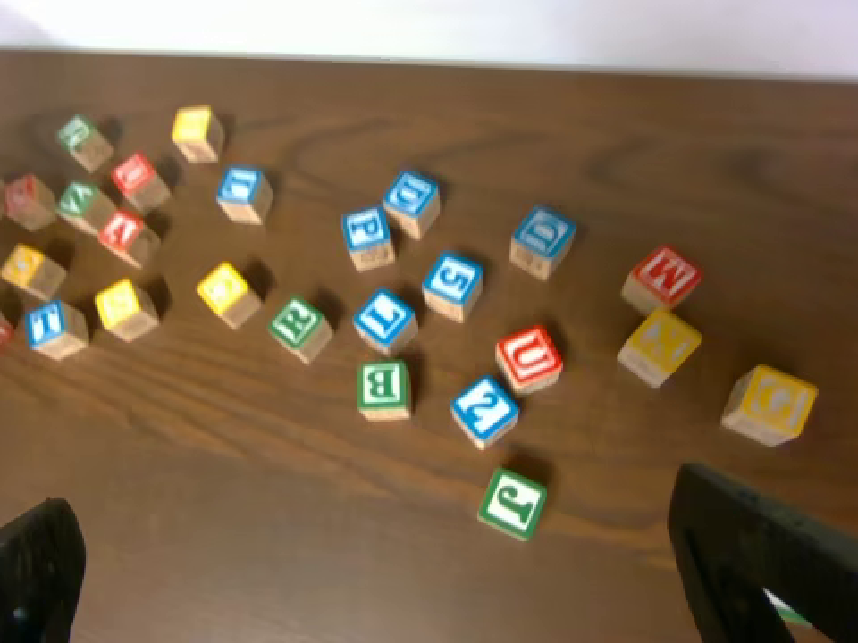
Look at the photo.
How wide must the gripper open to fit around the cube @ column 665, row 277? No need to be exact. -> around 0.04 metres
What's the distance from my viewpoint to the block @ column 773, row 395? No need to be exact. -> around 0.31 metres
